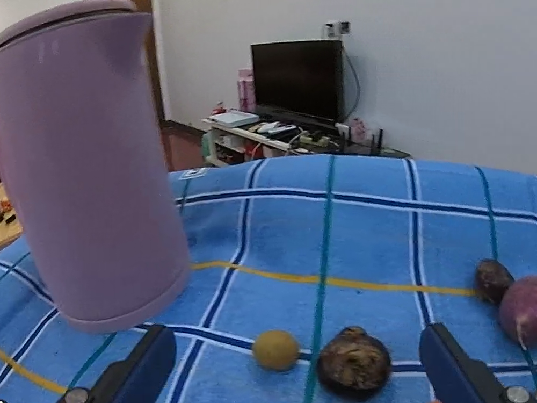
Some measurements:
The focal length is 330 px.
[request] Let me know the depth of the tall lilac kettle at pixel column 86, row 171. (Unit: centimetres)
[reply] 17
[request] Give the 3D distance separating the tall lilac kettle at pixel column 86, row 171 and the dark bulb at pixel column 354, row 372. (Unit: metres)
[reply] 0.20
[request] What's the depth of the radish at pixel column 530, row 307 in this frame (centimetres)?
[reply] 17
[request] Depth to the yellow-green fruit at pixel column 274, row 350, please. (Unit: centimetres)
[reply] 18
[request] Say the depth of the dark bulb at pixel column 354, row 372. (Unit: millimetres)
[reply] 166
